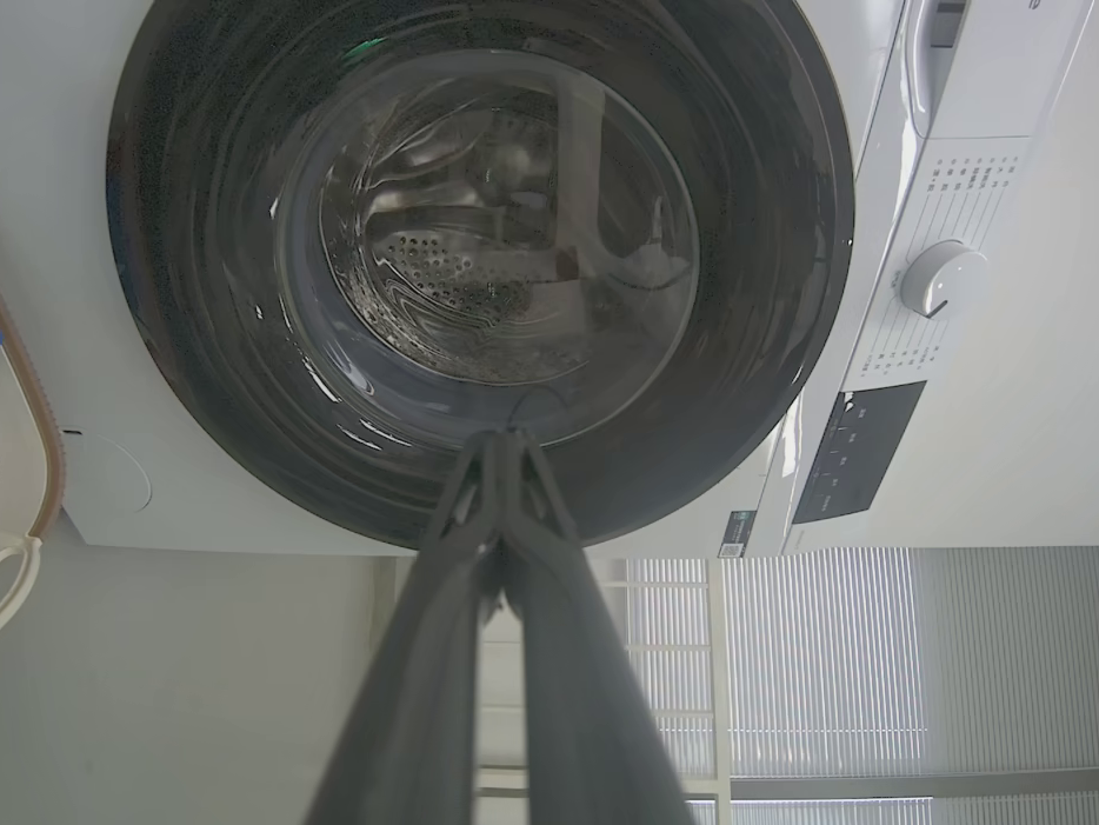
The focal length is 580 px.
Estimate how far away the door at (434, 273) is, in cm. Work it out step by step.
Real size ≈ 49.1 cm
Edge pixels: (119, 273), (845, 273)
Size in the image = 845 - 119 = 726 px
Distance from the camera = focal length × real size / size in the image = 580 × 49.1 / 726 = 39.2 cm
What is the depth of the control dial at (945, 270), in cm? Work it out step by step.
Real size ≈ 5.8 cm
Edge pixels: (921, 314), (962, 242)
Size in the image = √((962 - 921)² + (314 - 242)²) = 83 px
Distance from the camera = focal length × real size / size in the image = 580 × 5.8 / 83 = 40.5 cm
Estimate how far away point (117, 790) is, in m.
0.693
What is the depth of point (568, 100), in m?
0.380
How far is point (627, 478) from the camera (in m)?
0.491
